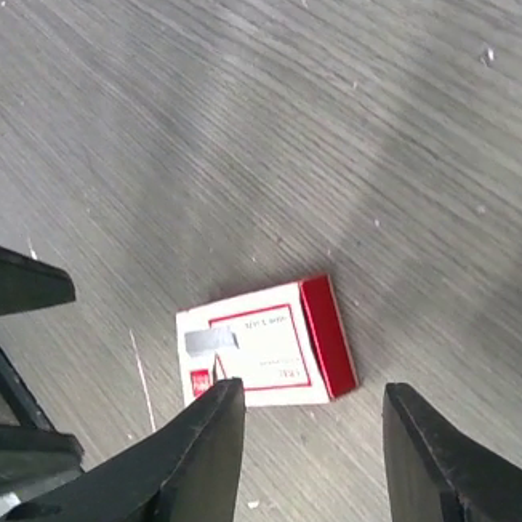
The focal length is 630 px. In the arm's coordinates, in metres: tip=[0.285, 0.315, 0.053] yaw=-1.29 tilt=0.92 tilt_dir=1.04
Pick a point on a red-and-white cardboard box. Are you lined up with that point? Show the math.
Red-and-white cardboard box: at (274, 338)
Where the gripper would land if it went straight down: (412, 353)
Error right in the picture ≈ -0.041 m
Error up in the picture ≈ -0.001 m
Picture right, in the arm's axes = (cos(yaw), sin(yaw)) = (cos(-1.29), sin(-1.29)) = (0.277, -0.961)
Picture up, in the arm's axes = (-sin(yaw), cos(yaw)) = (0.961, 0.277)
Move = error right * picture right + error up * picture up = -0.041 * (0.277, -0.961) + (-0.001) * (0.961, 0.277) = (-0.012, 0.039) m
Target = tip + move = (0.285, 0.315) + (-0.012, 0.039) = (0.273, 0.354) m
Length of the move = sqrt((-0.012)^2 + 0.039^2) = 0.041 m
Lined up (within 0.02 m)? 0.041 >= 0.02, so no
